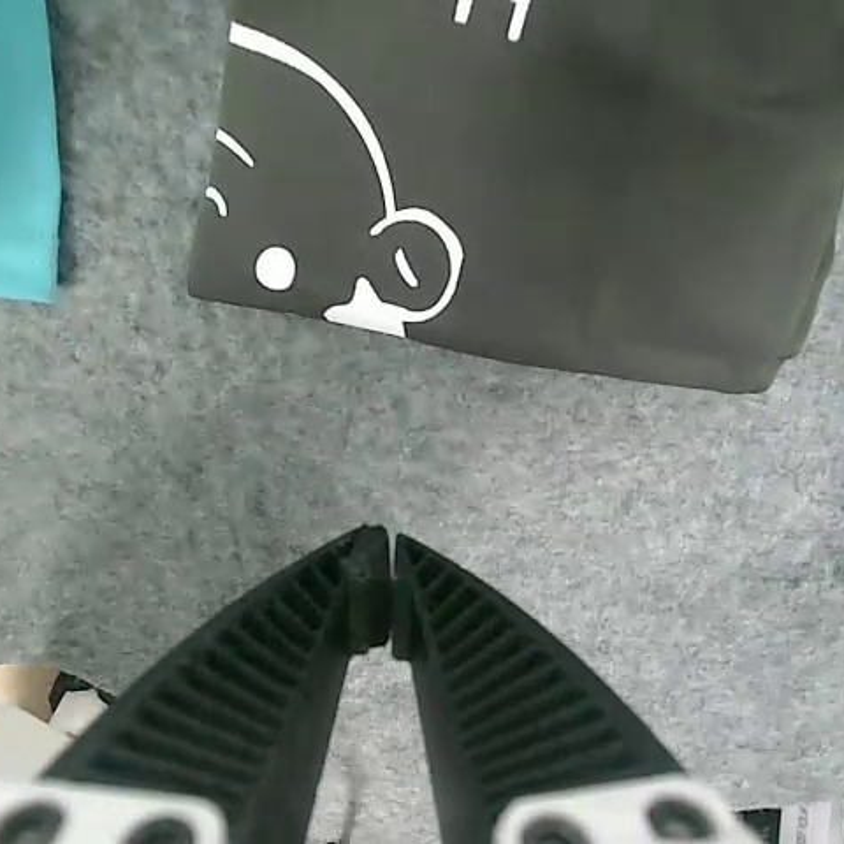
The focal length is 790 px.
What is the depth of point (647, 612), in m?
0.269
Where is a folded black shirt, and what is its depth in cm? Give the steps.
Location: (567, 178)
Edges: (219, 122), (840, 198)
Size in pixels = √((840 − 219)² + (198 − 122)²) = 626 px
Real size ≈ 15.3 cm
Depth = focal length × real size / size in pixels = 790 × 15.3 / 626 = 19.3 cm
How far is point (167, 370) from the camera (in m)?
0.228
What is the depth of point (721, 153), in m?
0.194
